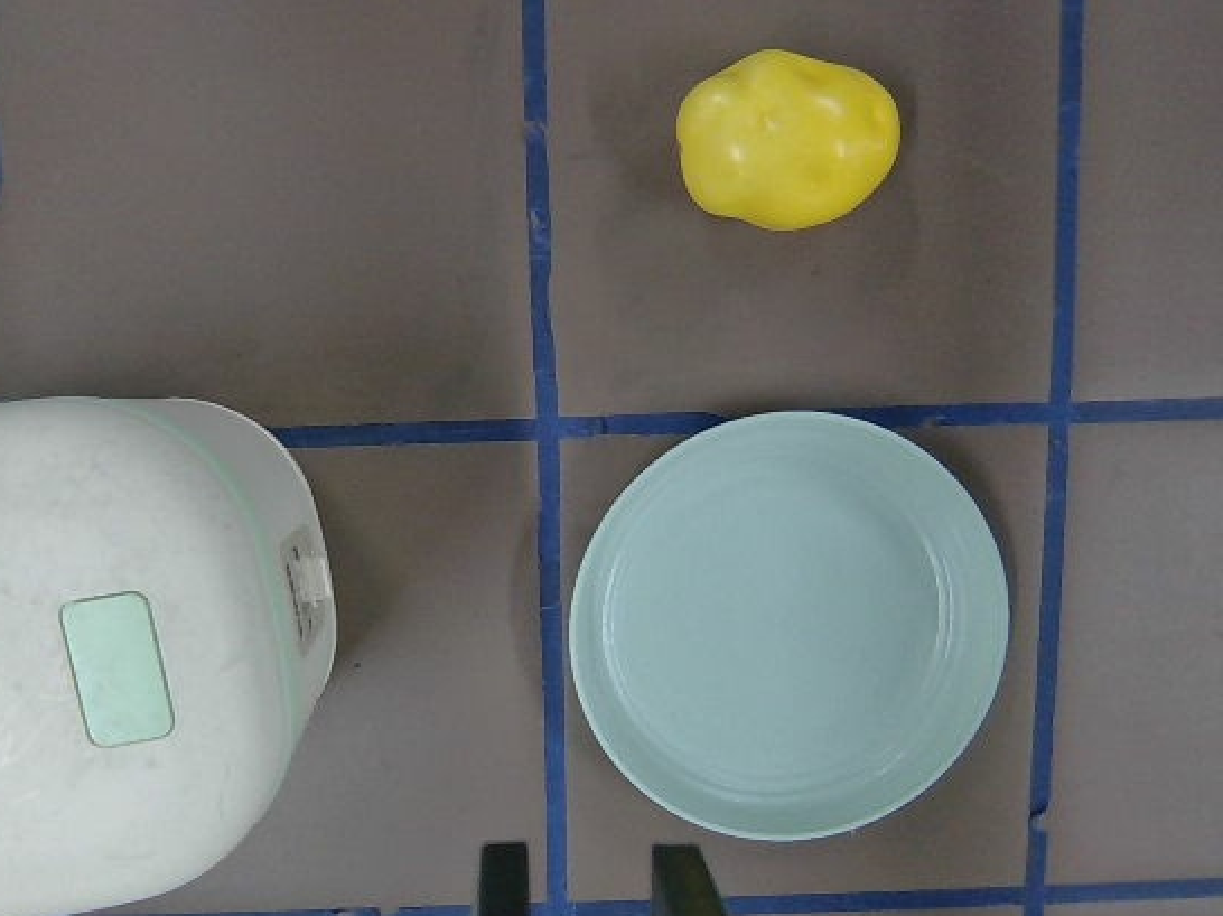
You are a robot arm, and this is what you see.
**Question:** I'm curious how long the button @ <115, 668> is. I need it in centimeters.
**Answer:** Roughly 4.4 cm.

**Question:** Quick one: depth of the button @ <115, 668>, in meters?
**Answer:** 0.305 m or so.

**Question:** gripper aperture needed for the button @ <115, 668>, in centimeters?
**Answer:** I'd put it at 2.6 cm.

